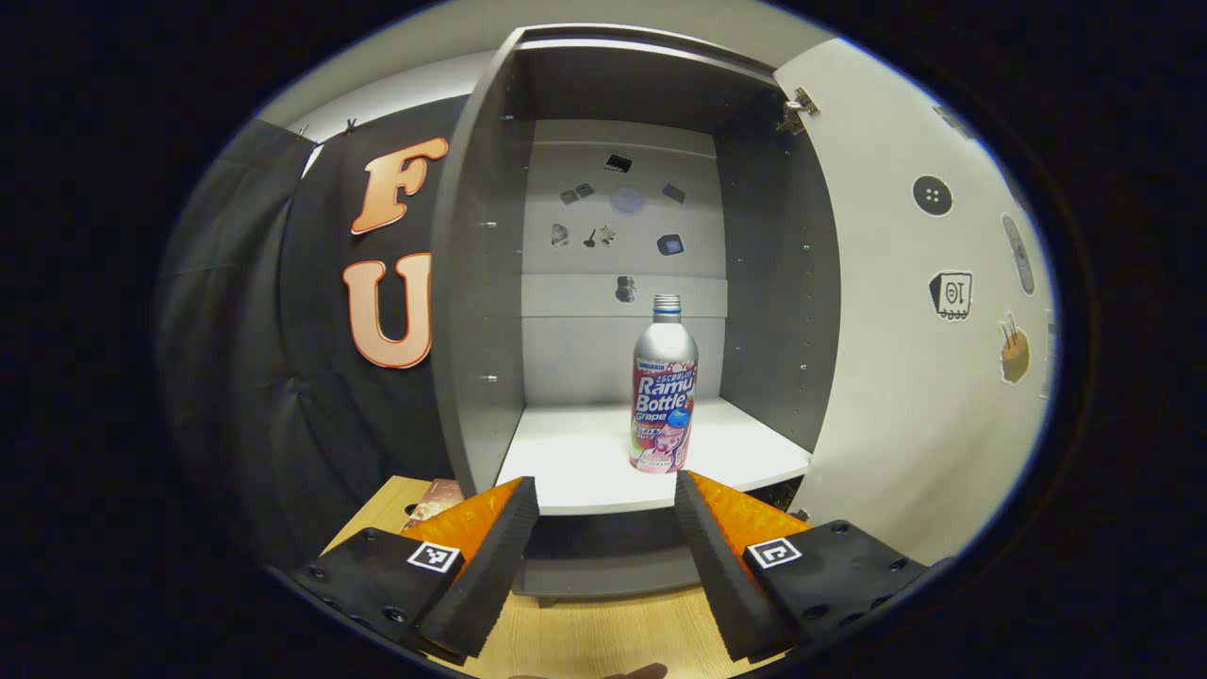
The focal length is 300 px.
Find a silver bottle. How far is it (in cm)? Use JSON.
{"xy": [665, 396], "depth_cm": 25.9}
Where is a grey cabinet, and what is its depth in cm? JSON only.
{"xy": [476, 311], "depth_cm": 23.9}
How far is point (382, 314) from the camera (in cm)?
62.3
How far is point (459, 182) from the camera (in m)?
0.17
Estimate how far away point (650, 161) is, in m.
0.46
